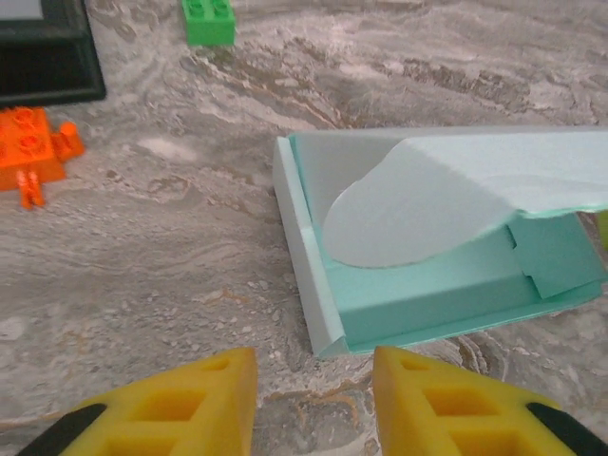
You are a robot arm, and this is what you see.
**Question:** Is the paper box at (427, 286) to the gripper's left or to its right? Reply in plain English.
**Answer:** Right, judging by the image.

**Question:** Where along the depth axis is the paper box at (427, 286), counting from the camera? Reply in plain English.
**Answer:** Roughly 21.1 cm.

